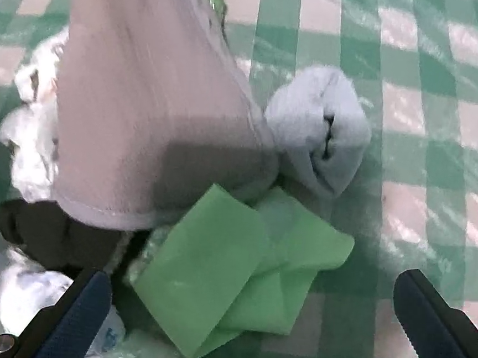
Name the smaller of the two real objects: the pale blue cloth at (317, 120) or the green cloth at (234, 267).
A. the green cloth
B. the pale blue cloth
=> B
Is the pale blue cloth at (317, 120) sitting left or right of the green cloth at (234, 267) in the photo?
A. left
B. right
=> B
